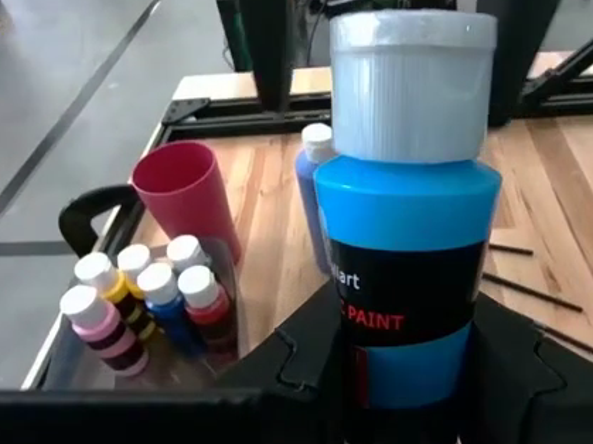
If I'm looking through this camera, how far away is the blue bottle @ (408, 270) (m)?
0.071
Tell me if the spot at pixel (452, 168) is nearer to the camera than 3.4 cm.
no
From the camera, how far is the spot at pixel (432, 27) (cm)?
6.1
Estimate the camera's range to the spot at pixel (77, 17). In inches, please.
143.8
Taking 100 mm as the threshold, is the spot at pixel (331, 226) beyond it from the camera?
no
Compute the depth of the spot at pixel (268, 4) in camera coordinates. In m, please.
0.079
